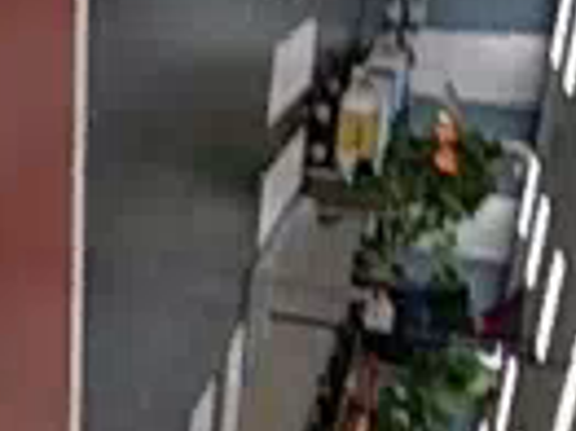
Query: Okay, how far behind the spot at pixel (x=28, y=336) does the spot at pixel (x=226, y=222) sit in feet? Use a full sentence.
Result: Along the viewing axis, the spot at pixel (x=226, y=222) lies beyond the spot at pixel (x=28, y=336) by 9.3 ft.
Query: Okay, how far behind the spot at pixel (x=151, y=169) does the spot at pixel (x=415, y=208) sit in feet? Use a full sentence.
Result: Along the viewing axis, the spot at pixel (x=415, y=208) lies beyond the spot at pixel (x=151, y=169) by 17.3 ft.
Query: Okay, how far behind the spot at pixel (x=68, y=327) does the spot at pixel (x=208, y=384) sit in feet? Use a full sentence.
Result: Along the viewing axis, the spot at pixel (x=208, y=384) lies beyond the spot at pixel (x=68, y=327) by 8.5 ft.
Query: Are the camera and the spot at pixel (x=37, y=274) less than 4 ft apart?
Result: no
